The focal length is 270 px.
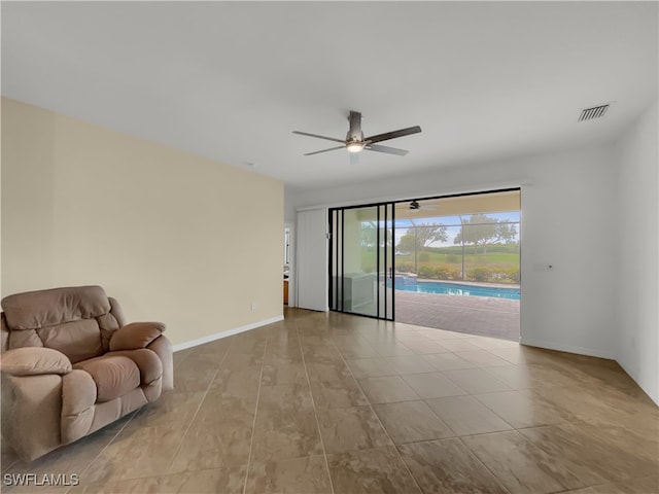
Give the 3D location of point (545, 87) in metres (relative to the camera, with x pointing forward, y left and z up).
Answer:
(2.21, -1.77, 1.31)

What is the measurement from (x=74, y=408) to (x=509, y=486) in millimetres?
2607

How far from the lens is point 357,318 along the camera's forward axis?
5.32 meters

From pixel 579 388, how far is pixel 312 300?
442cm

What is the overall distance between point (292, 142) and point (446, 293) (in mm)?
7579

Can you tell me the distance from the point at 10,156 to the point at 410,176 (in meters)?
4.91

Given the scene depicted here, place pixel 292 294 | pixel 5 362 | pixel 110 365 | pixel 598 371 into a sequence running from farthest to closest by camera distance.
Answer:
pixel 292 294, pixel 598 371, pixel 110 365, pixel 5 362

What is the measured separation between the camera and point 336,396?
96.0 inches

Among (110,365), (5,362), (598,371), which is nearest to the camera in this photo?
(5,362)

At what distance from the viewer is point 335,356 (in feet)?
11.1

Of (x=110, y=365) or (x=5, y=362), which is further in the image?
(x=110, y=365)

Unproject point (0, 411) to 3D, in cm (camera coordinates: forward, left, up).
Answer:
(167, 203, -102)

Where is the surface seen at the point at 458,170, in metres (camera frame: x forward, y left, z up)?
(4.37, -2.10, 1.24)

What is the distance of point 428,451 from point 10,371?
2609 millimetres

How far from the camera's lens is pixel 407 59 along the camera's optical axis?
1.88 metres

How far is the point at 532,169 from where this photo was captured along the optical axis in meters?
3.80

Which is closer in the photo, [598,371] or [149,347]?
[149,347]

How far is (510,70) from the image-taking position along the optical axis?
6.56ft

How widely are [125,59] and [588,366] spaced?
529 centimetres

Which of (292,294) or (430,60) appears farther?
(292,294)

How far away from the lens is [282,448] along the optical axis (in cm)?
180

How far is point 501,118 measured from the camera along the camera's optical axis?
108 inches

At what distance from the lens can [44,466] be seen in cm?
164
